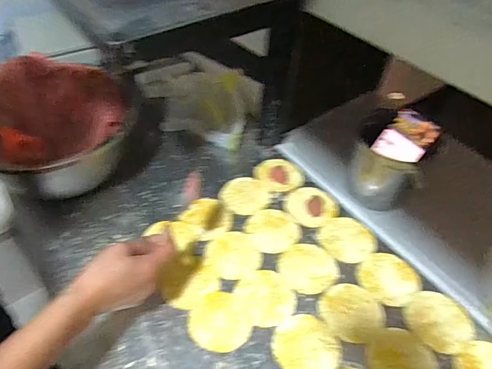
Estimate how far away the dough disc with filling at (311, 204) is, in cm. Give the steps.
Opposite edges: (283, 206), (339, 206)
Actual size ≈ 9.7 cm
Size in pixels = 339 − 283 = 56 px
Focal length ≈ 380 px
Depth = focal length × actual size / size in pixels = 380 × 9.7 / 56 = 65.8 cm
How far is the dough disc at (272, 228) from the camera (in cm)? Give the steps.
Opposite edges: (258, 211), (287, 249)
Actual size ≈ 8.0 cm
Size in pixels = √((287 − 258)² + (249 − 211)²) = 48 px
Depth = focal length × actual size / size in pixels = 380 × 8.0 / 48 = 63.3 cm
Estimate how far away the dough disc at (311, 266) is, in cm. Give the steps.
Opposite edges: (276, 269), (339, 269)
Actual size ≈ 9.6 cm
Size in pixels = 339 − 276 = 63 px
Depth = focal length × actual size / size in pixels = 380 × 9.6 / 63 = 57.9 cm
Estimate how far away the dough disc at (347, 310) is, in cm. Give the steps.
Opposite edges: (326, 290), (366, 340)
Actual size ≈ 9.0 cm
Size in pixels = √((366 − 326)² + (340 − 290)²) = 64 px
Depth = focal length × actual size / size in pixels = 380 × 9.0 / 64 = 53.4 cm
